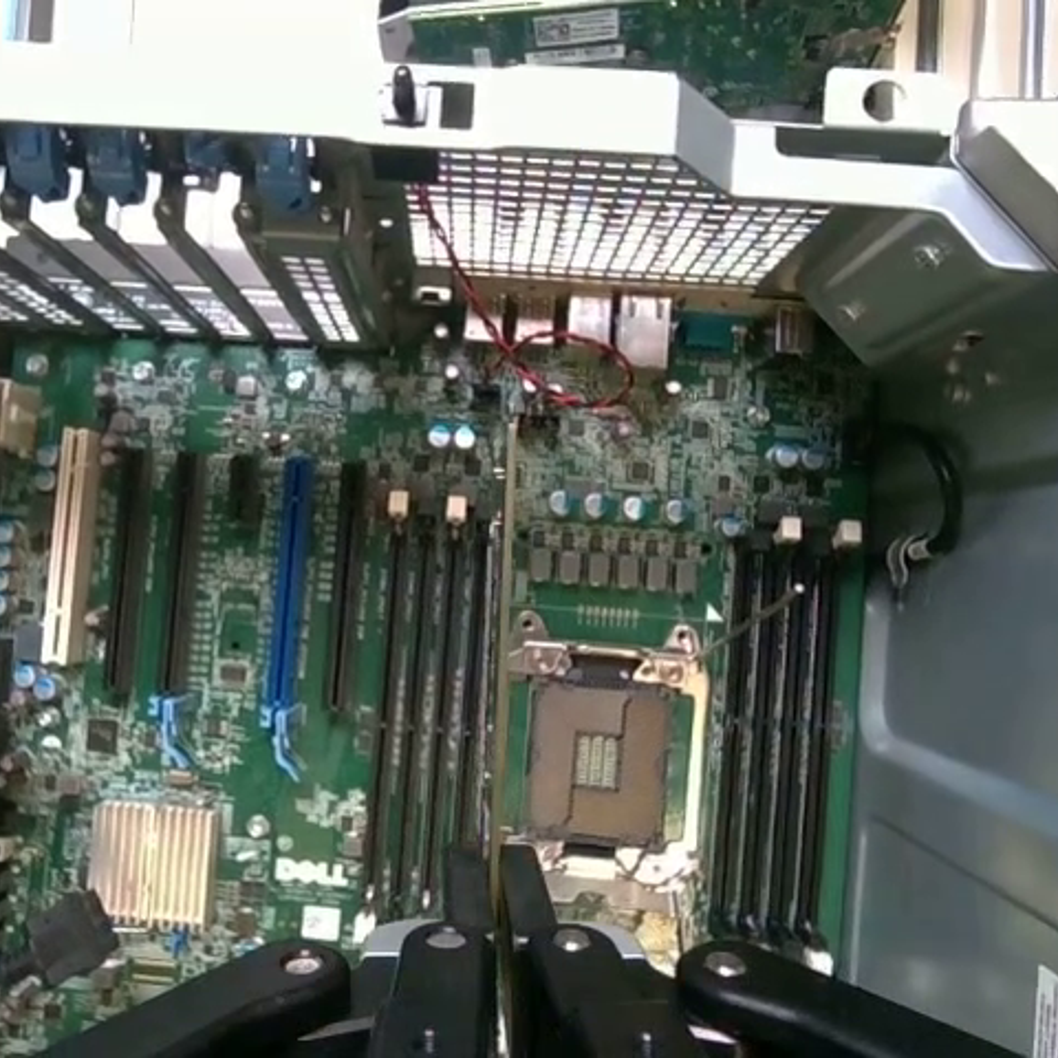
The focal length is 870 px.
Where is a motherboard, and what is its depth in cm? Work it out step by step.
Position in the image: (340, 616)
Opposite edges: (12, 697), (855, 661)
Span in the image = √((855 − 12)² + (697 − 661)²) = 844 px
Real span ≈ 30.5 cm
Depth = focal length × real span / span in the image = 870 × 30.5 / 844 = 31.4 cm
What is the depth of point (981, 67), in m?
0.339
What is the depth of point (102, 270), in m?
0.258
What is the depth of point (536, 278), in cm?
28.6
